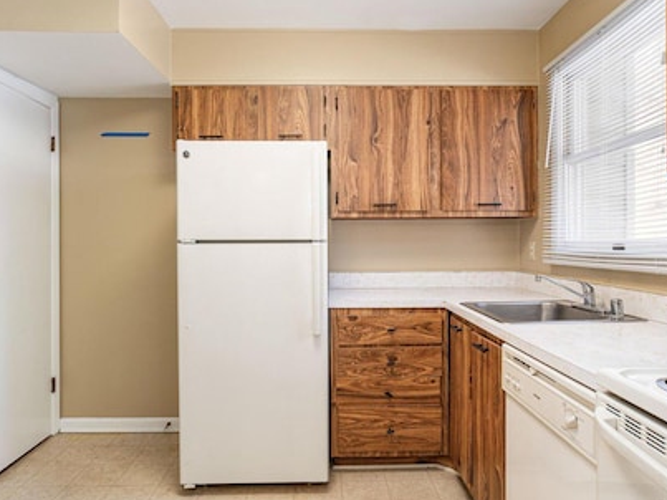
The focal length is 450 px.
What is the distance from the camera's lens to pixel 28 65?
2454mm

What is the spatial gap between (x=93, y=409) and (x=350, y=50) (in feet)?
9.31

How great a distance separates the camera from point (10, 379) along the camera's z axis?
256 cm

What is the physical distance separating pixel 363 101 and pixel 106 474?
100 inches

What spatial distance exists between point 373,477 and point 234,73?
245cm

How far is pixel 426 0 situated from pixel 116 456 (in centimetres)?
311

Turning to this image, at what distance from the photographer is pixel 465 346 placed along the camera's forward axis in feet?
6.88

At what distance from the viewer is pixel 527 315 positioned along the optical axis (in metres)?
2.28

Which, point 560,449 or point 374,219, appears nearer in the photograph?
point 560,449

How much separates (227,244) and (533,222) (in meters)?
1.90

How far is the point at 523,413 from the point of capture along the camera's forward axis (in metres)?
1.48

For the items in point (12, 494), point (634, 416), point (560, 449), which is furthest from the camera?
point (12, 494)

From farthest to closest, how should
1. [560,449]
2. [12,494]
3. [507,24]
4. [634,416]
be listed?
[507,24]
[12,494]
[560,449]
[634,416]

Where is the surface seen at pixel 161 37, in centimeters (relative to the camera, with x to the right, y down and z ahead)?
(-99, -122, 262)

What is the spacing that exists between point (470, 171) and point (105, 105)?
7.88ft

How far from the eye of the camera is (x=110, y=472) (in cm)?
246

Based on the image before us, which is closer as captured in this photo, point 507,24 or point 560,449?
point 560,449

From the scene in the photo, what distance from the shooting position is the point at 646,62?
1865mm

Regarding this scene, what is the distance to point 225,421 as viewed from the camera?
2231 millimetres

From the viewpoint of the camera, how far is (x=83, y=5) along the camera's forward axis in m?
2.09

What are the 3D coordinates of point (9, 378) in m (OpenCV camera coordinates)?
(-1.82, 0.72, 2.55)

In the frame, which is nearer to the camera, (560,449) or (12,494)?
(560,449)

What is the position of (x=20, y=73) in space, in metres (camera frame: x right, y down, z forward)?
(-1.76, -0.99, 2.57)
